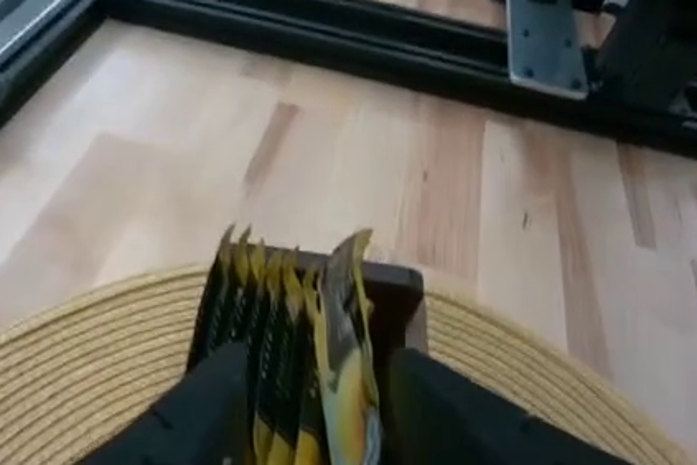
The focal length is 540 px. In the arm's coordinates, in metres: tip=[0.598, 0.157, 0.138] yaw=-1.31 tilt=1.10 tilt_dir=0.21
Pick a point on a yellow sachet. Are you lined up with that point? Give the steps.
Yellow sachet: at (343, 370)
Spot straight below the gripper: (311, 428)
Gap right in the picture ≈ 0.008 m
Gap up in the picture ≈ 0.014 m
Picture right, in the arm's axes = (cos(yaw), sin(yaw)) = (cos(-1.31), sin(-1.31)) = (0.258, -0.966)
Picture up, in the arm's axes = (-sin(yaw), cos(yaw)) = (0.966, 0.258)
Move = gap right × picture right + gap up × picture up = 0.008 × (0.258, -0.966) + 0.014 × (0.966, 0.258) = (0.016, -0.004) m
Goal = tip + move = (0.598, 0.157) + (0.016, -0.004) = (0.614, 0.153) m
Length of the move = √(0.016² + (-0.004)²) = 0.016 m
Lined up (within 0.02 m)? 0.016 < 0.02, so yes
